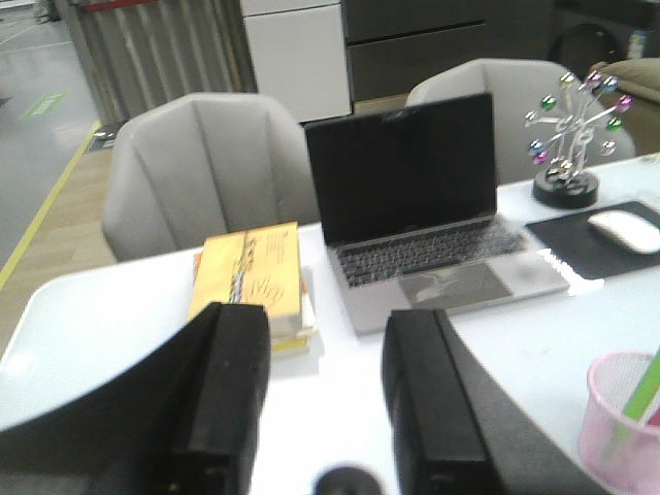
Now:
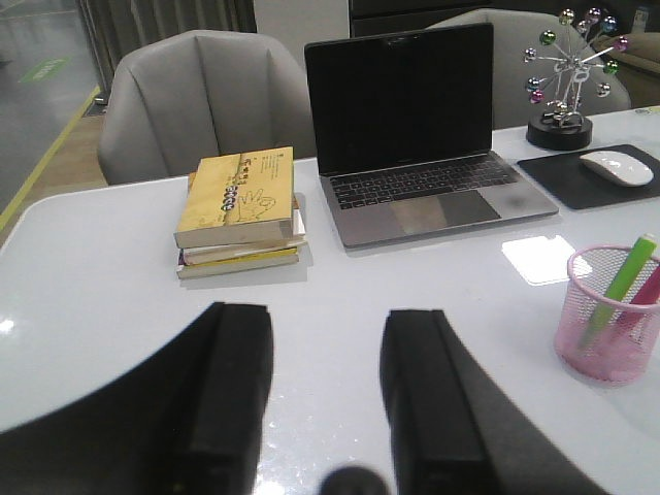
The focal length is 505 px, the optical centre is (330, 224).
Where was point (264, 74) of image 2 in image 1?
[264, 135]
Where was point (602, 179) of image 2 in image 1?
[613, 246]
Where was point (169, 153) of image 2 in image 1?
[173, 218]
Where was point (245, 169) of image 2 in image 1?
[251, 252]
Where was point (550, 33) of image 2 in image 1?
[549, 99]
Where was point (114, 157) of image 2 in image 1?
[118, 227]
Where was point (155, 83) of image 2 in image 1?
[156, 149]
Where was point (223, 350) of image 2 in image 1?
on the gripper
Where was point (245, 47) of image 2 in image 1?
[244, 110]
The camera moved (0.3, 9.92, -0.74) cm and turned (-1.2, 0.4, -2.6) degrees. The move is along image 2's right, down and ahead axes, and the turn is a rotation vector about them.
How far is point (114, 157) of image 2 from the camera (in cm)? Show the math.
Same point in image 1: (118, 227)
Lens distortion: small
Corrected for the turn = (118, 227) rotated by (1.2, -0.4, 2.6) degrees = (114, 207)
Parallax in y = 207 − 157 = 50 px
Pixels from centre = 207 − 224 = -17 px
Depth = (focal length × move down − pixels from centre × move ahead) ÷ parallax = (505 × 9.92 − (-17) × (-0.74)) ÷ 50 = (5009.6 − 12.58) ÷ 50 = 4997.02 ÷ 50 = 99.9 cm
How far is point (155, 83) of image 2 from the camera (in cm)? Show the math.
Same point in image 1: (156, 149)
Lens distortion: small
Corrected for the turn = (156, 149) rotated by (1.2, -0.4, 2.6) degrees = (155, 130)
Parallax in y = 130 − 83 = 47 px
Pixels from centre = 130 − 224 = -94 px
Depth = (focal length × move down − pixels from centre × move ahead) ÷ parallax = (505 × 9.92 − (-94) × (-0.74)) ÷ 47 = (5009.6 − 69.56) ÷ 47 = 4940.04 ÷ 47 = 105.1 cm
